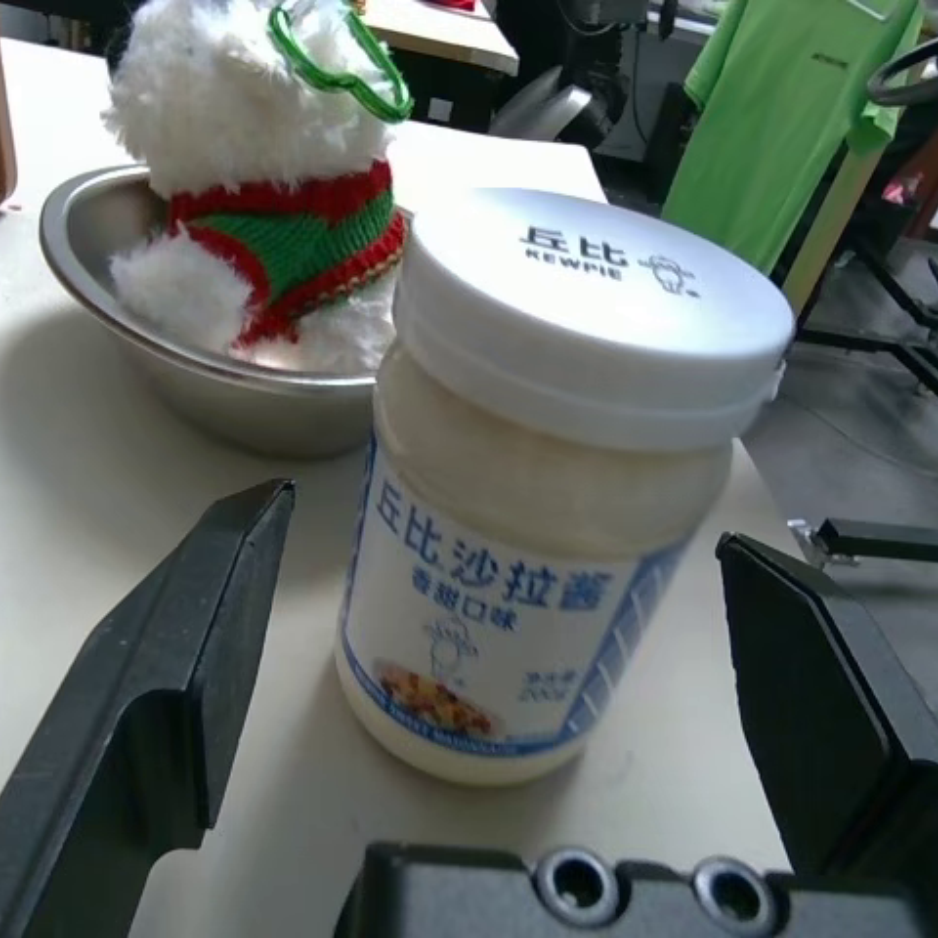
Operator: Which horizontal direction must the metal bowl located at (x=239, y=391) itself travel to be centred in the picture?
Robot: Right
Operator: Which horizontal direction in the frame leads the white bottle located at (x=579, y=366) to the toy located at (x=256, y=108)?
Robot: Left
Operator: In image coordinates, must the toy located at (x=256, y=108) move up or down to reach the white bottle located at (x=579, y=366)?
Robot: Down
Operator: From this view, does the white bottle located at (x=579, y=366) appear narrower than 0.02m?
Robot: No
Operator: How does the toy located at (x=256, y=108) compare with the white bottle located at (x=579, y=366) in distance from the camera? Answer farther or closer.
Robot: Farther
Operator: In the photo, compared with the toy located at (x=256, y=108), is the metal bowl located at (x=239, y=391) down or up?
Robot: Down
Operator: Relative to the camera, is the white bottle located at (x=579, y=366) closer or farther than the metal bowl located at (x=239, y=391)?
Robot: Closer
